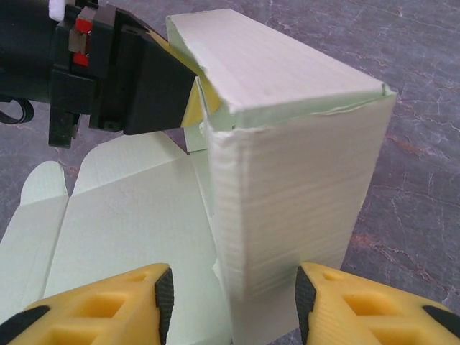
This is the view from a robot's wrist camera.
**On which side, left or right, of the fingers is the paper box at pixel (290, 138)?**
right

